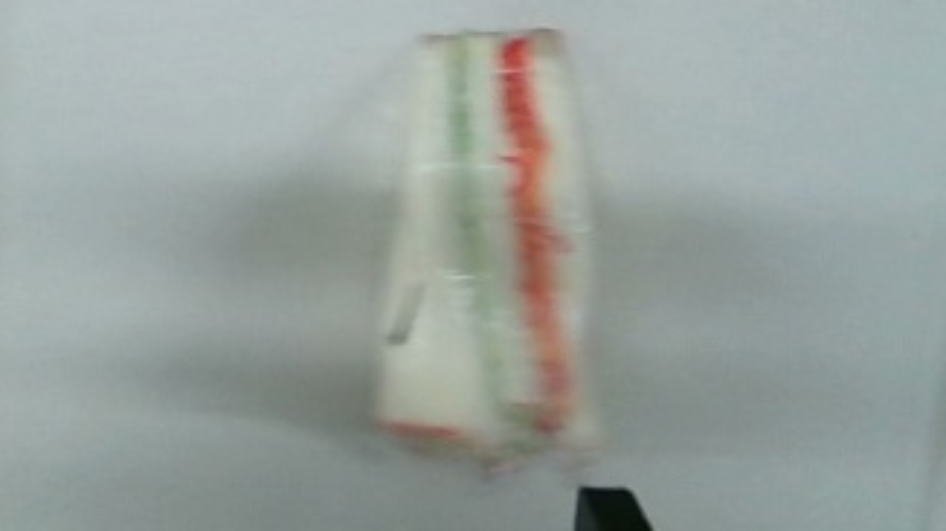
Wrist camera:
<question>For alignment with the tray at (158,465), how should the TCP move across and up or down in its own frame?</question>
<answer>left 2.0 inches, then down 4.0 inches</answer>
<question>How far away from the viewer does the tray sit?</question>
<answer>~15.7 inches</answer>
